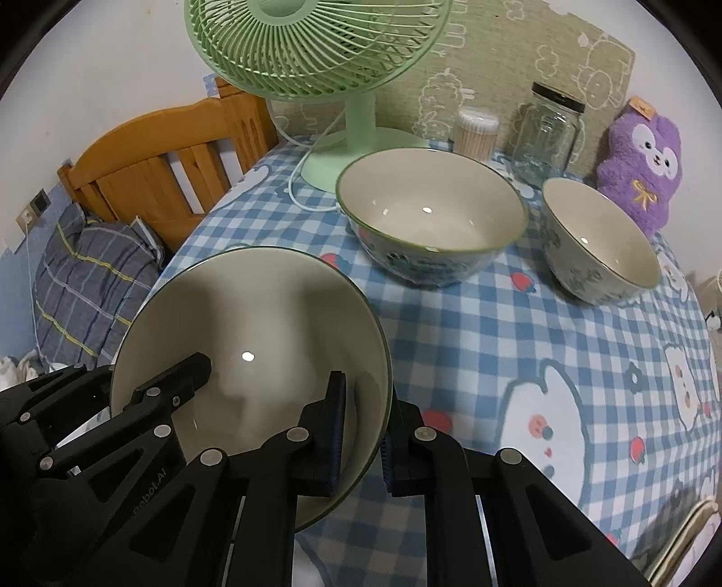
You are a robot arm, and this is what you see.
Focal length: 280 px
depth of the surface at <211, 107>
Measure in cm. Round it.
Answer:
The camera is 32cm from the surface at <211, 107>.
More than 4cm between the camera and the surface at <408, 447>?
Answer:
Yes
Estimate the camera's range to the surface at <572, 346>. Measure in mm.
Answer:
Close to 167mm.
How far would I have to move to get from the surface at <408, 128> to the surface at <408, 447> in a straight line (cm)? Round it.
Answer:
roughly 43cm
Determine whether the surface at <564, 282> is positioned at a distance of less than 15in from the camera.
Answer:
Yes
